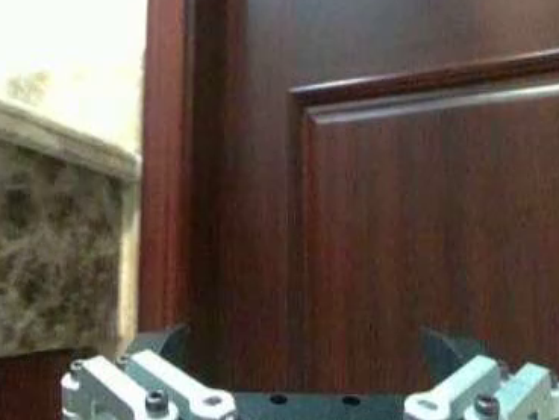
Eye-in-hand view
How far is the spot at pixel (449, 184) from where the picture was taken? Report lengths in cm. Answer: roughly 70.4 cm
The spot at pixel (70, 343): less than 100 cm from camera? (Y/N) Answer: Y
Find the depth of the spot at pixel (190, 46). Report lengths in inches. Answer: roughly 29.6 in
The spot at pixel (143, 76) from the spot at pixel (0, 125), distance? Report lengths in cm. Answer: roughly 27.8 cm
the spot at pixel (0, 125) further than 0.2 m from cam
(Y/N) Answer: Y
